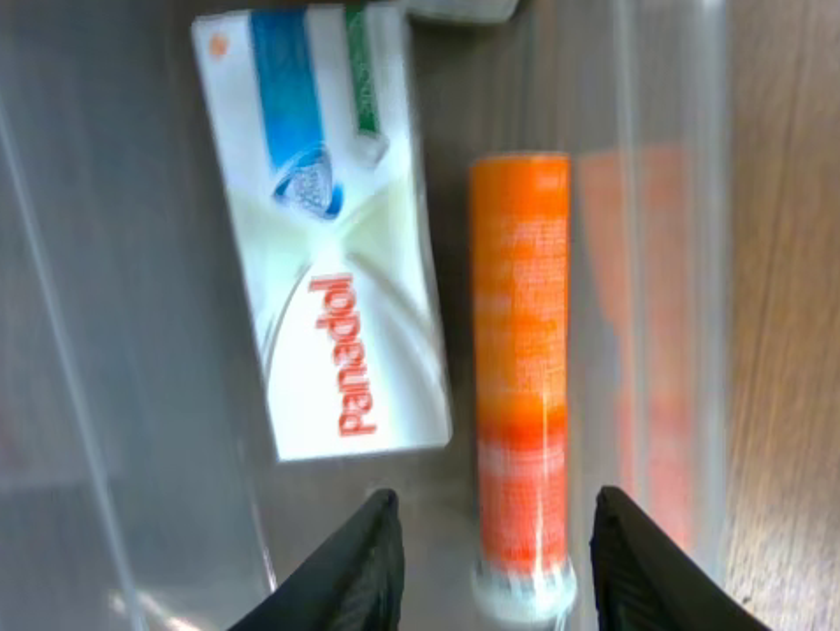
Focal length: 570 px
From the jaws, how far left or right is the white Panadol box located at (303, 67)? Roughly is fine.
5 centimeters left, more or less.
to point at the orange tube located at (519, 183) how must the gripper move in left right and up down
Roughly is fine.
1 centimeter right and 4 centimeters up, roughly.
How far does the white Panadol box lie from the point of view of this shot? Roughly is fine.
It's 14 centimeters away.
How much does the wrist need to advance for the fingertips to be even with the orange tube located at (519, 183)? Roughly is fine.
About 8 centimeters, forward only.
